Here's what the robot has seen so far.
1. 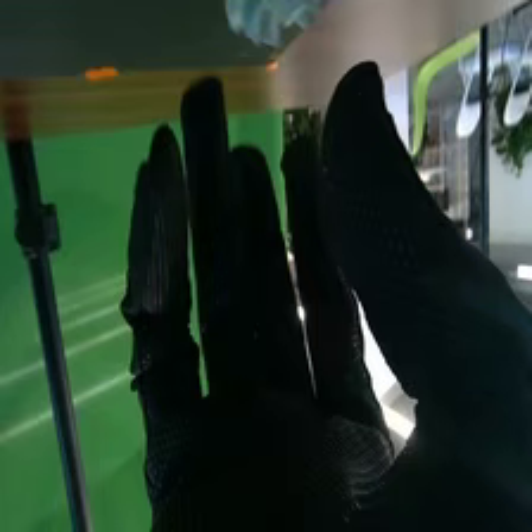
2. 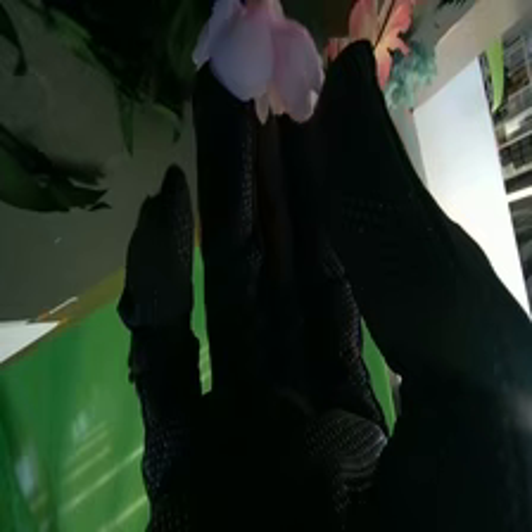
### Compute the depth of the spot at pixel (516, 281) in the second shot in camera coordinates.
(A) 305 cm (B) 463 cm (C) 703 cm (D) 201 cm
(D)

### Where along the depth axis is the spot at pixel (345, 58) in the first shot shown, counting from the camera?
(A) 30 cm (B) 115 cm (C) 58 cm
(A)

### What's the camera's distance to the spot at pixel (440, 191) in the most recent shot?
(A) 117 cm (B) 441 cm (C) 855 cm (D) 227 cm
(D)

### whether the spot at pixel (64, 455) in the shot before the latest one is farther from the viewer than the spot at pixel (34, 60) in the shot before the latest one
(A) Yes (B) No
(A)

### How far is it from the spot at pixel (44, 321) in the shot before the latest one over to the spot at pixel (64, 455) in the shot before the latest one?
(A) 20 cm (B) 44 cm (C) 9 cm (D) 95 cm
(C)

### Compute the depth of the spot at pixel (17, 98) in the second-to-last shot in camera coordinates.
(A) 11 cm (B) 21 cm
(B)

